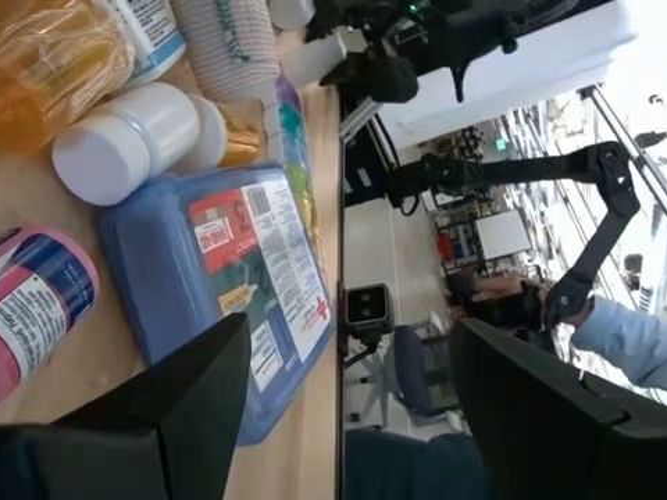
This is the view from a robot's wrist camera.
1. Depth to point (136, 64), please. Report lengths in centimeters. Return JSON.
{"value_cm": 21.2}
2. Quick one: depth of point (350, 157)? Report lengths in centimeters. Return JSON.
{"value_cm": 84.1}
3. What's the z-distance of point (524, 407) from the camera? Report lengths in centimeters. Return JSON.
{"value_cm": 7.6}
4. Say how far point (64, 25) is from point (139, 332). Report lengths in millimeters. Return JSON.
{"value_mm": 131}
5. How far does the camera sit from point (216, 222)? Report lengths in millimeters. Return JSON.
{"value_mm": 223}
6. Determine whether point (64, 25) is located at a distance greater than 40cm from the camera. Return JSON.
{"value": false}
